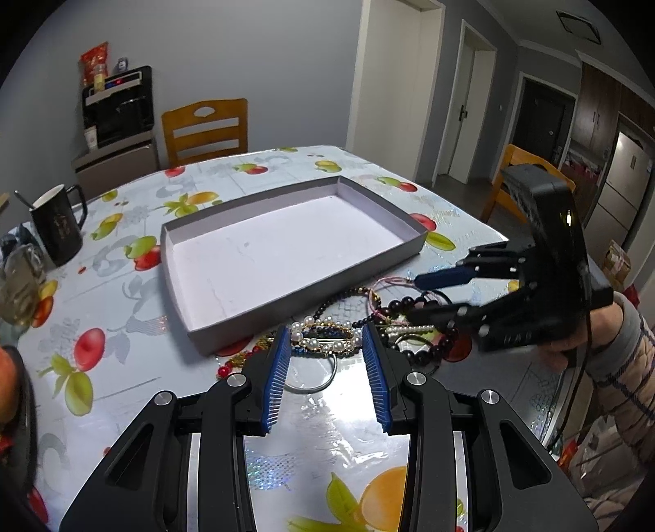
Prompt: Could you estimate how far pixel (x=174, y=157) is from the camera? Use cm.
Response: In camera coordinates, pixel (x=174, y=157) has a depth of 91.3 cm.

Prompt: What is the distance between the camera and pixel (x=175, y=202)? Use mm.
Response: Pixel (x=175, y=202) sits 387 mm from the camera.

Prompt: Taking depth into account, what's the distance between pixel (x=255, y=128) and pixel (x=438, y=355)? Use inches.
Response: The Euclidean distance from pixel (x=255, y=128) to pixel (x=438, y=355) measures 58.9 in.

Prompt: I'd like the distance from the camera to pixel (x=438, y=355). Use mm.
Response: From the viewpoint of this photo, pixel (x=438, y=355) is 199 mm away.

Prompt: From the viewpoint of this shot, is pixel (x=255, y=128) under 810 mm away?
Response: No.

